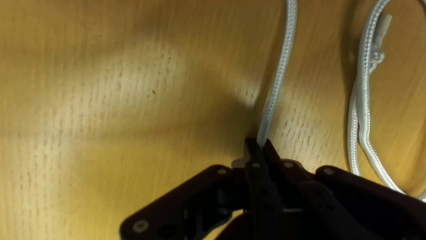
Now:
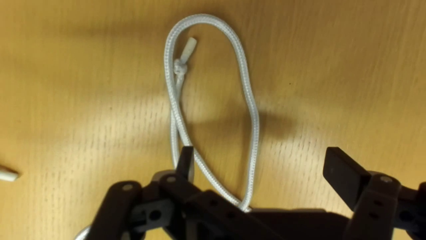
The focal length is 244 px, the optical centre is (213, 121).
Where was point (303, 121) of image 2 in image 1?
out of view
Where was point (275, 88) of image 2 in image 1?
out of view
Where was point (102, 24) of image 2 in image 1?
out of view
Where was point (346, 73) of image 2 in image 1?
out of view
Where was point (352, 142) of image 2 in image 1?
out of view
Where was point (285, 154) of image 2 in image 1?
out of view
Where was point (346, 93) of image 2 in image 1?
out of view
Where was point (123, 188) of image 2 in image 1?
on the gripper
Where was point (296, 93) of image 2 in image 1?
out of view
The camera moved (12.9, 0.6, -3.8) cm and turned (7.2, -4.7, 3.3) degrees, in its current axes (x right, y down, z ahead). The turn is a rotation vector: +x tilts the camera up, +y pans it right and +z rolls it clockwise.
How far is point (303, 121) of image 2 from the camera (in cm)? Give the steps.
Same point in image 1: out of view, so can't triangulate
Estimated depth ≈ 20.2 cm
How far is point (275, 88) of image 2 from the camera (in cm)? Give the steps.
Same point in image 1: out of view, so can't triangulate
Estimated depth ≈ 19.6 cm
